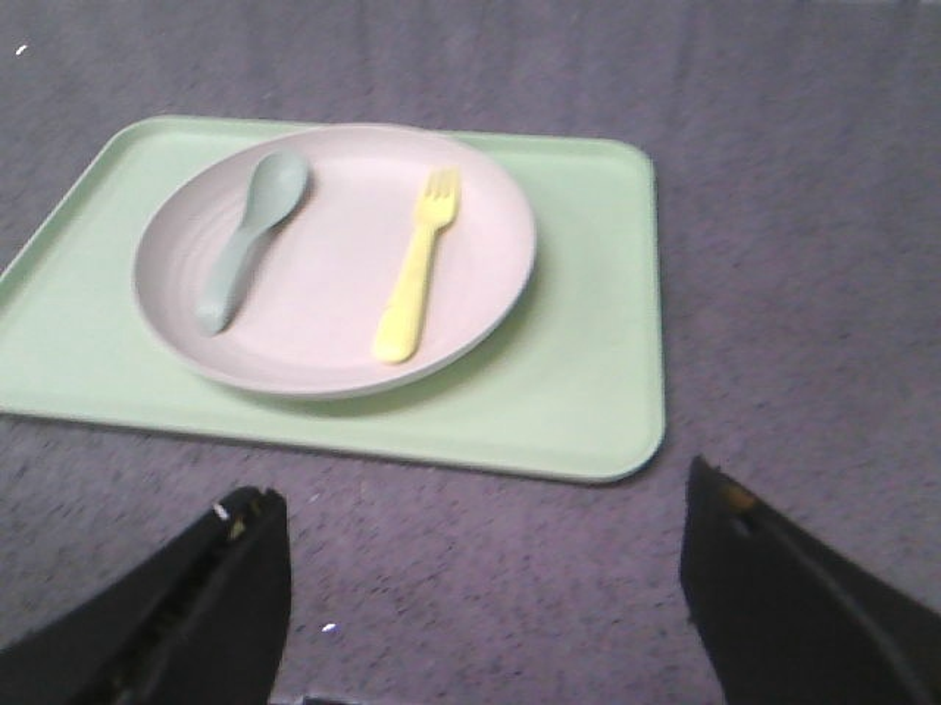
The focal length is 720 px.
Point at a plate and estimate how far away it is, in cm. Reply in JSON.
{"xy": [299, 338], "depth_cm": 39.8}
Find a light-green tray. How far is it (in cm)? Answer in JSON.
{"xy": [556, 400], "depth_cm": 36.3}
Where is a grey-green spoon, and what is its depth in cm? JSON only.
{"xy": [280, 176], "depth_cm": 46.4}
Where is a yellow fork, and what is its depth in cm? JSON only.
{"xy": [435, 209], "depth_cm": 45.8}
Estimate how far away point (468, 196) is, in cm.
46.0
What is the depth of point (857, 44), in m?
0.573
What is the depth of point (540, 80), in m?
0.562
